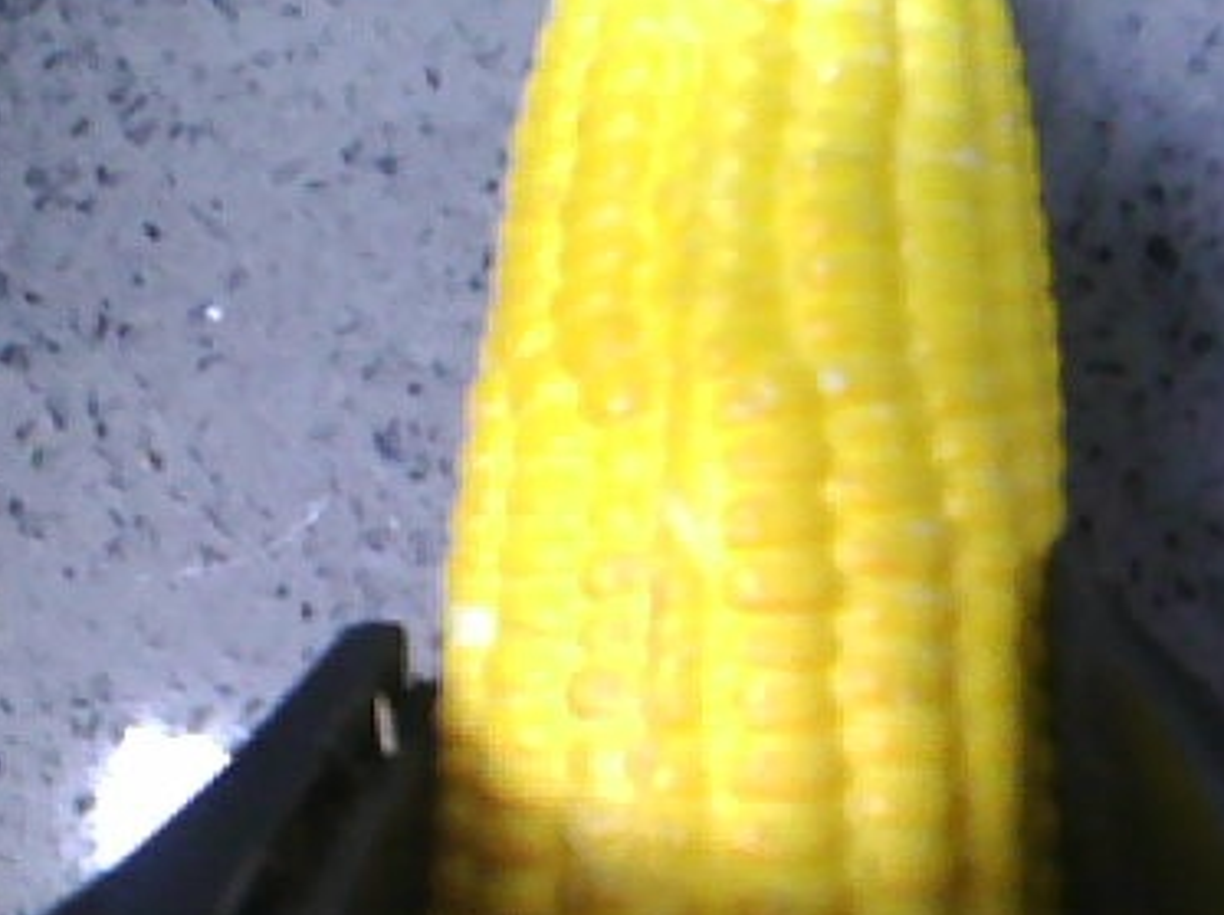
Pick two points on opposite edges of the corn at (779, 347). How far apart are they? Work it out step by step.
Real size ~ 4.4 cm
Edges: (484, 347), (1055, 347)
Apparent size = 1055 - 484 = 571 px
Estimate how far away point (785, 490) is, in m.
0.11
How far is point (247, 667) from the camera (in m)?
0.16
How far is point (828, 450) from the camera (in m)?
0.11
